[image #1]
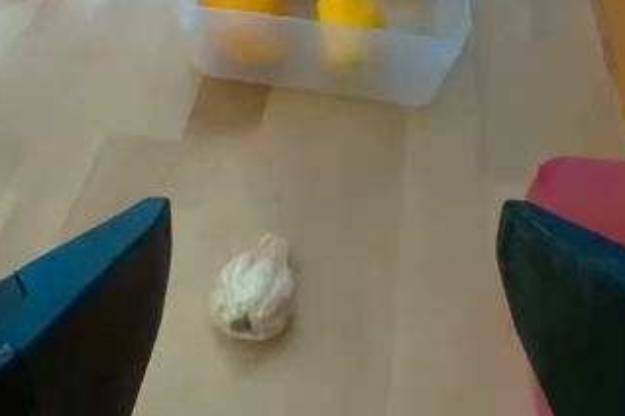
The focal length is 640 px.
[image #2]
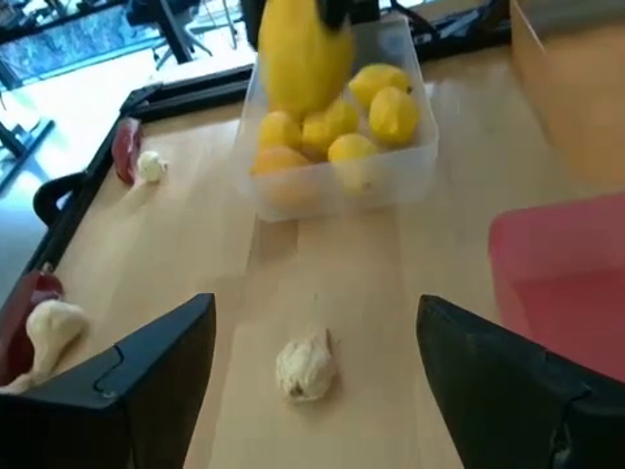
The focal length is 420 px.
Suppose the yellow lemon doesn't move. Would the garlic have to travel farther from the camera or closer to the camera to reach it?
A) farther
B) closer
A) farther
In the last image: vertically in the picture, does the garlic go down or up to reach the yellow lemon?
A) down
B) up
B) up
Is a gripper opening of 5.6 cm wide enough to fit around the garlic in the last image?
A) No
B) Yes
B) Yes
